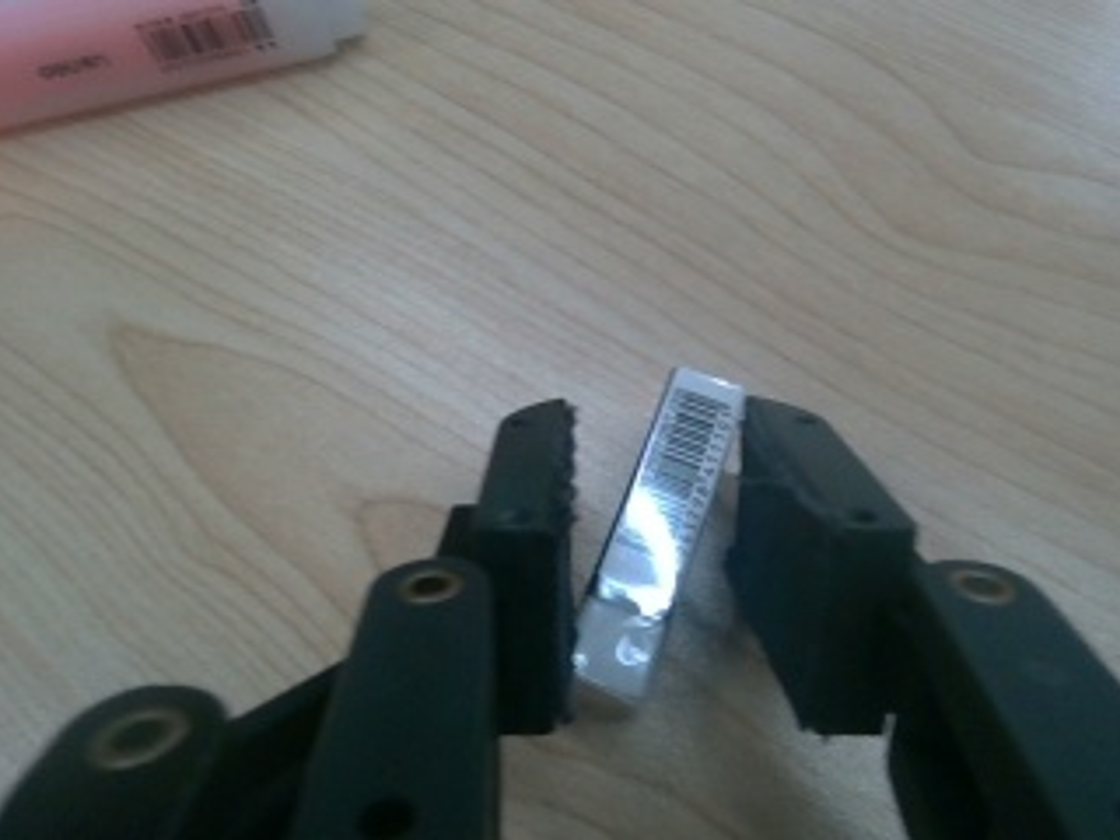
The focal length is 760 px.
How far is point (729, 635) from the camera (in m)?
0.105
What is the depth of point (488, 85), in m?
0.154
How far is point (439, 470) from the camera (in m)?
0.117
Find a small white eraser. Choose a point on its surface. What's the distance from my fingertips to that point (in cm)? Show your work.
Where the fingertips would meet: pixel (650, 463), depth ≈ 11.2 cm
Small white eraser: pixel (659, 519), depth ≈ 9.6 cm
Ahead = object depth - fingertip depth = 9.6 - 11.2 = -1.6 cm
Right of the fingertips ≈ 0.0 cm
Down from the fingertips ≈ 0.6 cm
Distance = √(ahead² + right² + down²) = √((-1.6)² + 0.0² + 0.6²) = 1.7 cm
